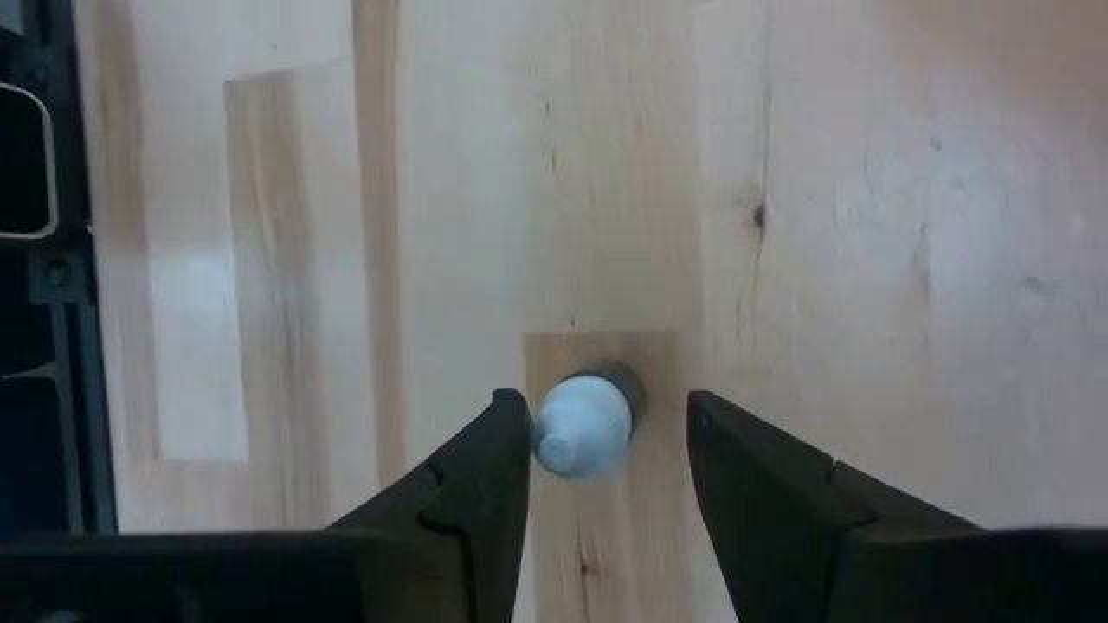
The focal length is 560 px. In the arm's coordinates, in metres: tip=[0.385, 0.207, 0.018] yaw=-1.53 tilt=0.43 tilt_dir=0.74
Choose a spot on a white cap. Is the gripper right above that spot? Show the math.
White cap: at (582, 424)
Going straight down, the gripper lands at: (609, 409)
Error right in the image ≈ 0.000 m
Error up in the image ≈ 0.002 m
Image right, in the arm's axes = (cos(yaw), sin(yaw)) = (cos(-1.53), sin(-1.53)) = (0.041, -0.999)
Image up, in the arm's axes = (-sin(yaw), cos(yaw)) = (0.999, 0.041)
Move = error right × image right + error up × image up = 0.000 × (0.041, -0.999) + 0.002 × (0.999, 0.041) = (0.002, 0.000) m
Target = tip + move = (0.385, 0.207) + (0.002, 0.000) = (0.387, 0.207) m
Distance to move = √(0.002² + 0.000²) = 0.002 m
Lined up (within 0.02 m)? 0.002 < 0.02, so yes
